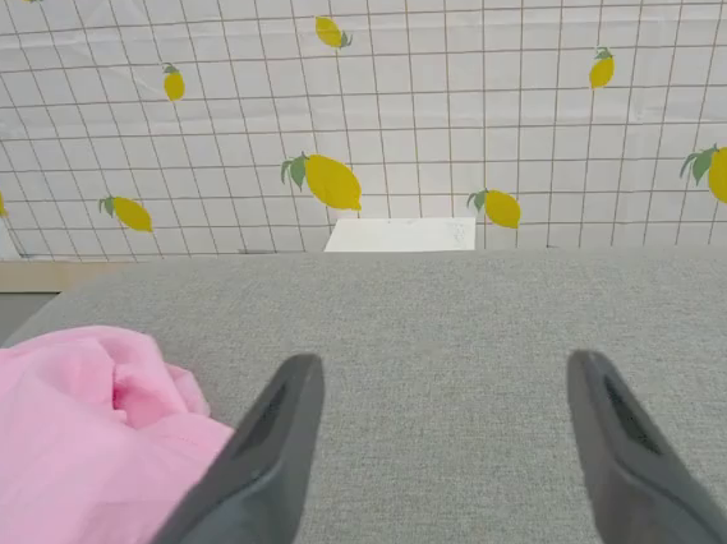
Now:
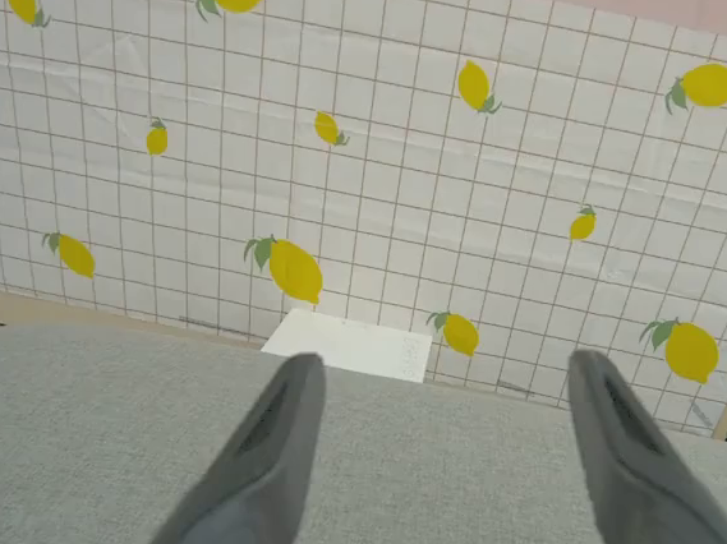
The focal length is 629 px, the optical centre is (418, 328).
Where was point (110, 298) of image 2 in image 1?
[171, 246]
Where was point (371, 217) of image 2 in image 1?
[391, 113]
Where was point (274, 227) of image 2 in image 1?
[302, 145]
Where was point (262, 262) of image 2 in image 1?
[300, 181]
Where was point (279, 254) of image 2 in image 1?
[313, 170]
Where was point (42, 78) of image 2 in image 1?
[54, 51]
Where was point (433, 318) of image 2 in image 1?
[473, 199]
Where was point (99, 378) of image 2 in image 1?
[187, 302]
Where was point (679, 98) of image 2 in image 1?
out of view
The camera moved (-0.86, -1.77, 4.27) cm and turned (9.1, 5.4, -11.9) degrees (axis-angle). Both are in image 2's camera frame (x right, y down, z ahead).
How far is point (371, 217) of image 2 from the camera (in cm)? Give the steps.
In image 1: (391, 113)
Lens distortion: small
Corrected for the turn = (391, 113) rotated by (-9.1, -5.4, 11.9) degrees = (367, 211)
Disparity in y = 211 - 217 = -6 px, too small to triangulate
Depth ≈ 87.2 cm
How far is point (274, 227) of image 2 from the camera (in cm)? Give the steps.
In image 1: (302, 145)
Lens distortion: small
Corrected for the turn = (302, 145) rotated by (-9.1, -5.4, 11.9) degrees = (275, 221)
Disparity in y = 221 - 227 = -6 px, too small to triangulate
Depth ≈ 89.5 cm
